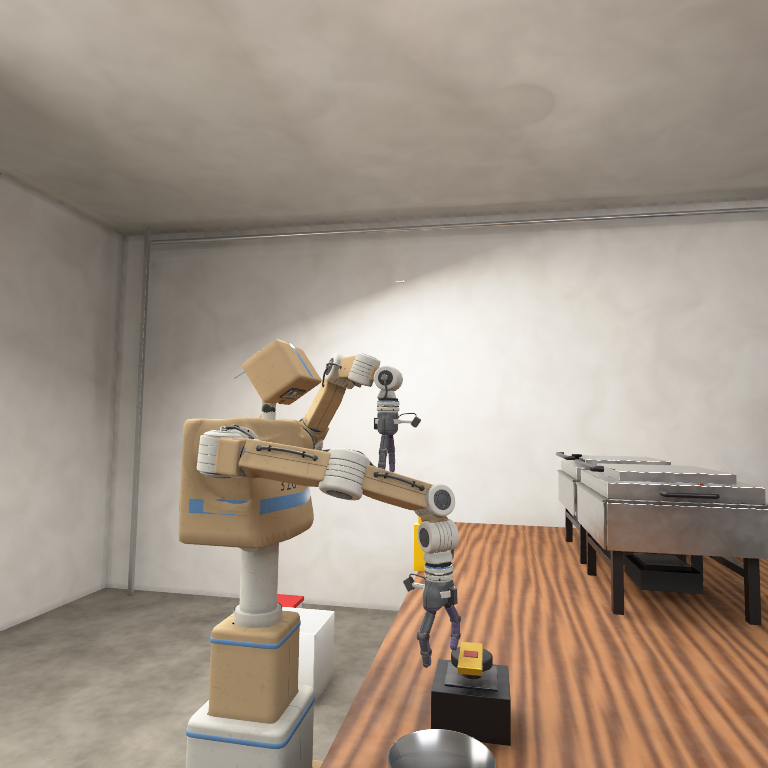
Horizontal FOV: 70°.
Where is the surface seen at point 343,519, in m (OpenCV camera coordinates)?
(-0.323, 1.082, 4.385)

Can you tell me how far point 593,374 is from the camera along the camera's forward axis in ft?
13.474

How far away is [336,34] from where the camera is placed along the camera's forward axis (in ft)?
7.728

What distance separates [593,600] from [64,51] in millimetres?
3234

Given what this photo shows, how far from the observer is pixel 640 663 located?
1.488 meters

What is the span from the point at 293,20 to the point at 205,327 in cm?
291.1

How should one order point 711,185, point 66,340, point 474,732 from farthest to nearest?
point 66,340
point 711,185
point 474,732

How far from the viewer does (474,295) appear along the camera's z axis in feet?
14.176

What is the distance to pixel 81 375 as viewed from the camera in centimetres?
445.9

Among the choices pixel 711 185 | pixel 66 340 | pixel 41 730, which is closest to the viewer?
pixel 41 730

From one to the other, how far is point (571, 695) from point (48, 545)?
13.520 feet

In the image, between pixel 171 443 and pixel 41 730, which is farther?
pixel 171 443

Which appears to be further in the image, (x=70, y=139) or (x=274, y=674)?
(x=70, y=139)

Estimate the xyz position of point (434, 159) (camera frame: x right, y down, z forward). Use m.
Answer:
(0.317, -1.410, 3.450)

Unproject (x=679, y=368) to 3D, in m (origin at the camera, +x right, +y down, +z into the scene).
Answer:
(2.150, -0.113, 3.997)

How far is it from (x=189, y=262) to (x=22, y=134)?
1.698 m

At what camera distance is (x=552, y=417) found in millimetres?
4139

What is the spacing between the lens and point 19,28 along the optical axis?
234.8 cm

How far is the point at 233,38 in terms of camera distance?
2.389 meters

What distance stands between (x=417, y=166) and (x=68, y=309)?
292.4 centimetres

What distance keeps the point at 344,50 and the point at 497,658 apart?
248.4 centimetres

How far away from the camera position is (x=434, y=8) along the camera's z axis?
2200mm

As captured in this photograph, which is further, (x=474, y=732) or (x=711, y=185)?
(x=711, y=185)
